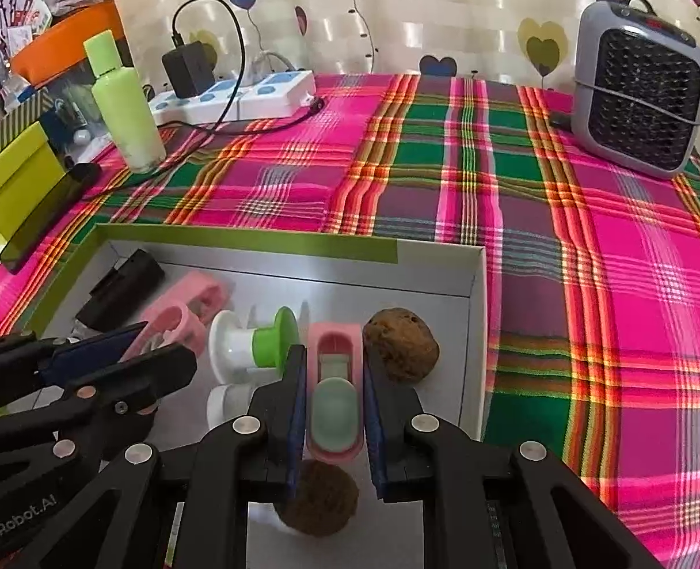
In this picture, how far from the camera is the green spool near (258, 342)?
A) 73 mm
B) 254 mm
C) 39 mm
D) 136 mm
D) 136 mm
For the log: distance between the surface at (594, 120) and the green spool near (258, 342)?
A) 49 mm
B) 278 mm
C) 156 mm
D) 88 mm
B) 278 mm
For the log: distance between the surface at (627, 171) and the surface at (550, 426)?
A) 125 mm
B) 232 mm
B) 232 mm
